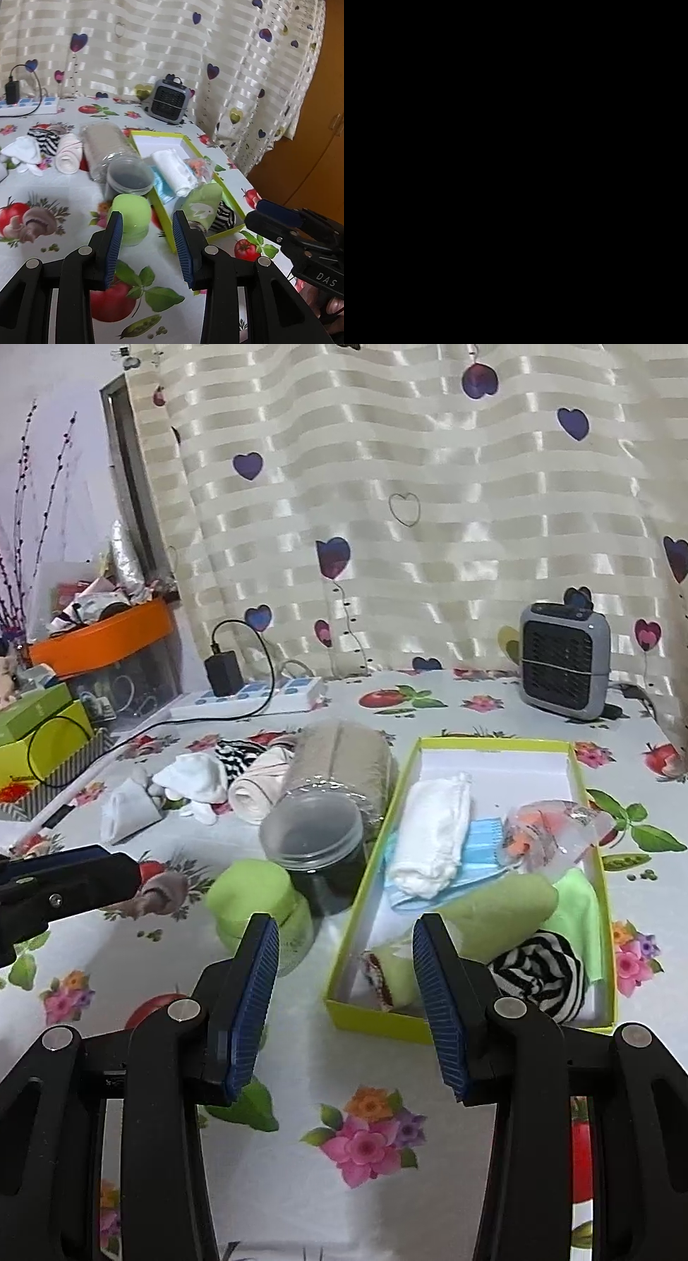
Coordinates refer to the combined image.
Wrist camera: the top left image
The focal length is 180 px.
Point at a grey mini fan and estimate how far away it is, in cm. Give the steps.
Location: (168, 100)
Edges: (152, 89), (186, 111)
Size in pixels = √((186 - 152)² + (111 - 89)²) = 40 px
Actual size ≈ 12.5 cm
Distance = focal length × actual size / size in pixels = 180 × 12.5 / 40 = 56.2 cm
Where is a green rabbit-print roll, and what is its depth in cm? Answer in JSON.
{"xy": [200, 205], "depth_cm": 26.1}
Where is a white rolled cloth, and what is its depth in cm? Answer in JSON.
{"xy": [174, 170], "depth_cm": 29.4}
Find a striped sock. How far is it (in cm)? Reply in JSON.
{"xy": [46, 140], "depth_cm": 30.6}
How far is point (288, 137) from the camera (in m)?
0.777
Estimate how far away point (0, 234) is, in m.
0.178
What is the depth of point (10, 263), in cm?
15.8
